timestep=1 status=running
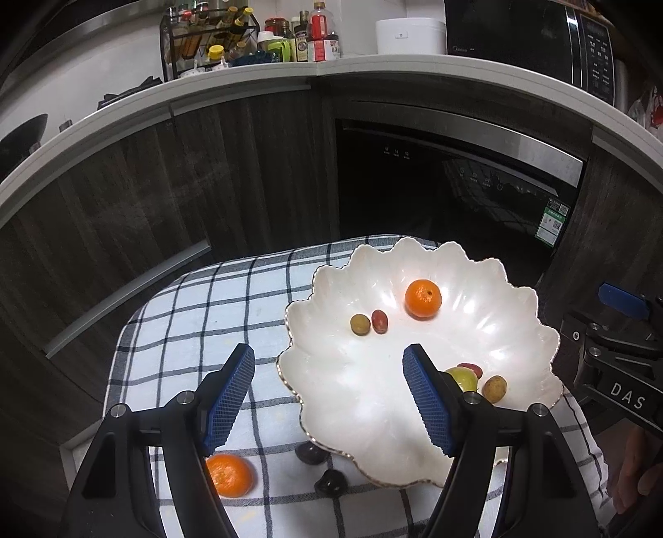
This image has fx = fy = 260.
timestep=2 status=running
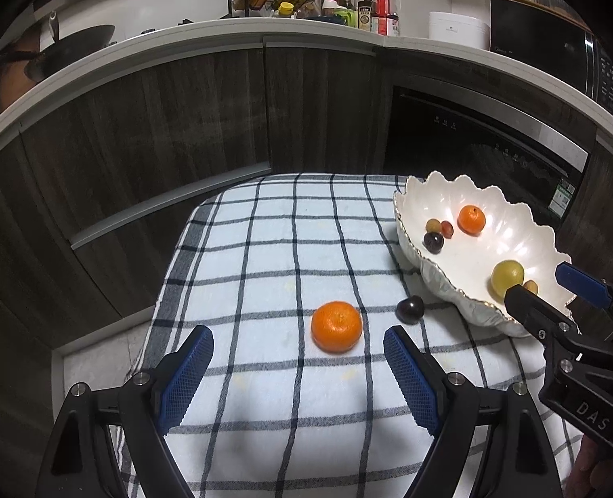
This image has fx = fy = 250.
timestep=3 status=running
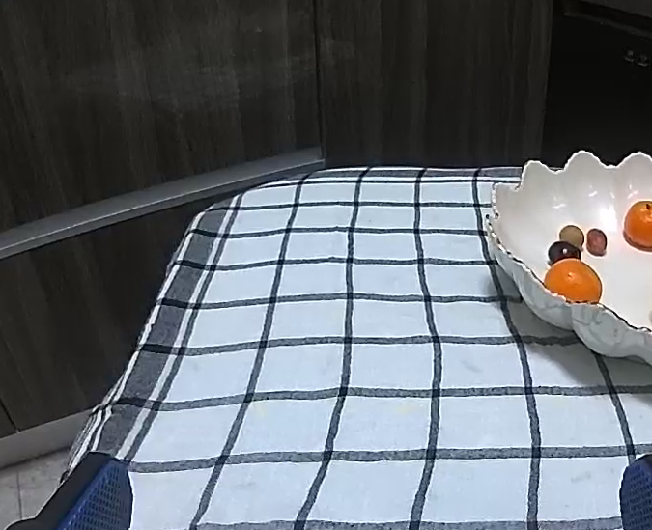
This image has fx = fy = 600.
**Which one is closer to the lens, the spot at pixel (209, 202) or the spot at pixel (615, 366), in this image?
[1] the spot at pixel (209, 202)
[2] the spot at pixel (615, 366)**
[2]

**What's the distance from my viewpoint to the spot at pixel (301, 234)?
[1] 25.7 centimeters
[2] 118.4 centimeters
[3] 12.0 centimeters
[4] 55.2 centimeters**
[4]

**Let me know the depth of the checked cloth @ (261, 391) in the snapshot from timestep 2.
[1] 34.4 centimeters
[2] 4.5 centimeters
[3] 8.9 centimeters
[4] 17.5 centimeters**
[4]

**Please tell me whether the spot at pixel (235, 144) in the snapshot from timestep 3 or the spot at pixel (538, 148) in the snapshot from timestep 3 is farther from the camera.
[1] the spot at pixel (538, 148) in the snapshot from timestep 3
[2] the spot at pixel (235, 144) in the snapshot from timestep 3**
[1]

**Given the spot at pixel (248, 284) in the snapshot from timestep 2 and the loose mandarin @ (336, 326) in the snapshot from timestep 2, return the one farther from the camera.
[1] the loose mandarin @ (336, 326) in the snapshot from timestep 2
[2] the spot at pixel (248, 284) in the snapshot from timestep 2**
[2]

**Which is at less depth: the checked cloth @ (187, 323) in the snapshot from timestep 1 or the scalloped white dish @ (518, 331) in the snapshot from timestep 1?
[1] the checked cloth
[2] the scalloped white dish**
[2]

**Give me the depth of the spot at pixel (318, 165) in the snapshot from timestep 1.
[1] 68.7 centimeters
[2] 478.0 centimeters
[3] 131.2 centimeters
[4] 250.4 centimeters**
[1]

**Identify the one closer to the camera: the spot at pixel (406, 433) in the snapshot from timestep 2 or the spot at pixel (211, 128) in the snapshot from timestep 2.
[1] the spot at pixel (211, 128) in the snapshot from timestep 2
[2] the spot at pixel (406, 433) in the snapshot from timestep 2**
[2]

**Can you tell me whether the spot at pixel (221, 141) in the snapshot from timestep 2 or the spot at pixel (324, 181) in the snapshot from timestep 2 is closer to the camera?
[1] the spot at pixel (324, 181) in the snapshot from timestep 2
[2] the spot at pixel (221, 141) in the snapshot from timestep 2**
[1]

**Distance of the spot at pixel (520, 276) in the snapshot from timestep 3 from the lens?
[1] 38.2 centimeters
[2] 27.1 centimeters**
[1]

